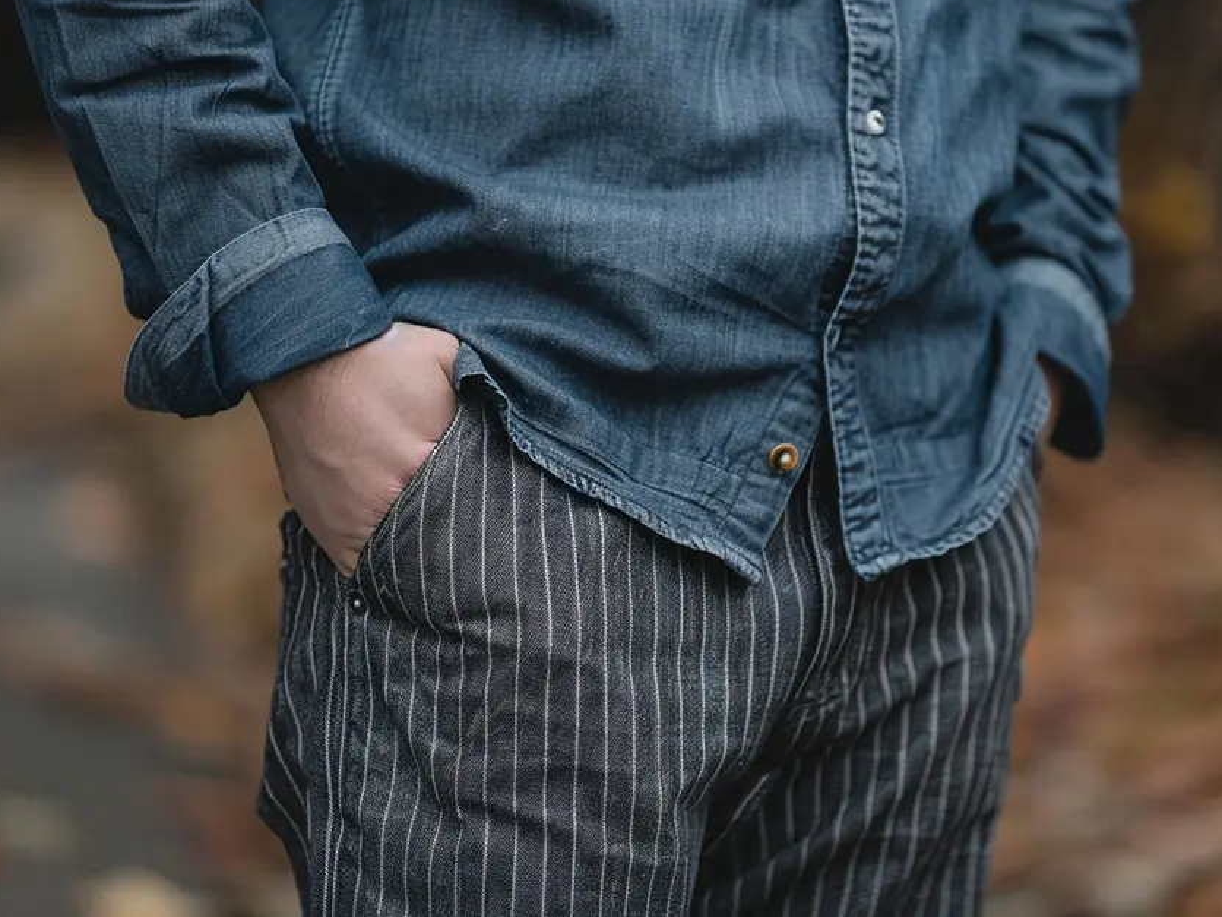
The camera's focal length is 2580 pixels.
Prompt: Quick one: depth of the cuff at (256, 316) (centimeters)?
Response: The depth is 114.5 centimeters.

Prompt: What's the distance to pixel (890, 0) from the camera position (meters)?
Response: Estimated at 1.246 meters.

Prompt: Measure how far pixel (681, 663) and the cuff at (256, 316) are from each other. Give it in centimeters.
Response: Around 24.9 centimeters, point to point.

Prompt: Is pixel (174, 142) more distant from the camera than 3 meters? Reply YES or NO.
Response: NO

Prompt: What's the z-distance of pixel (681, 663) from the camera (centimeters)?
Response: Depth: 118.2 centimeters.

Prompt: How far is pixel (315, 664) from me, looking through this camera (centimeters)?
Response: Its depth is about 120.7 centimeters.

